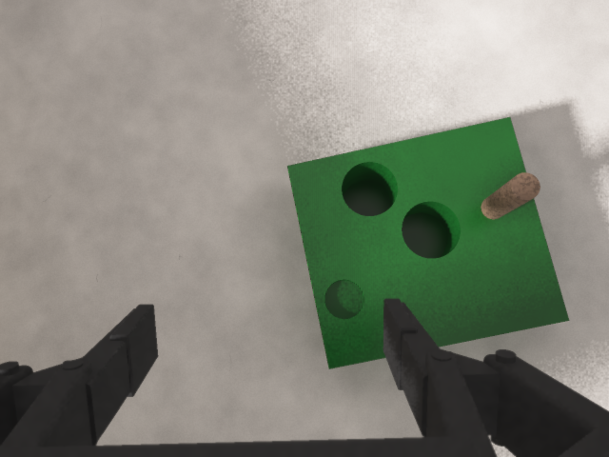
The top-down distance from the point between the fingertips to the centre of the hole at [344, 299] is 2.7 centimetres.
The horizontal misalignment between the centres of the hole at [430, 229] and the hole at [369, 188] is 4.2 centimetres.
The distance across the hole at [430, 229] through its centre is 3.3 centimetres.
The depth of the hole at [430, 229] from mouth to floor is 3.5 centimetres.
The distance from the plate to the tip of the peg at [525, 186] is 5.1 centimetres.
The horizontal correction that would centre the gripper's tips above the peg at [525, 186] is 12.7 centimetres.
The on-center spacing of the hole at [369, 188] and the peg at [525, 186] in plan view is 7.1 centimetres.
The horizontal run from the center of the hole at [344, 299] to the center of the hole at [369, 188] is 6.5 centimetres.
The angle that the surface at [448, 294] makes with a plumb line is 90°.
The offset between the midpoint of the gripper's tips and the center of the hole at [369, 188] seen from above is 8.5 centimetres.
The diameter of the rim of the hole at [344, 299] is 2.2 centimetres.
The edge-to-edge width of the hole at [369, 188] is 3.3 centimetres.
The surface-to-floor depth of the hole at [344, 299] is 0.7 centimetres.
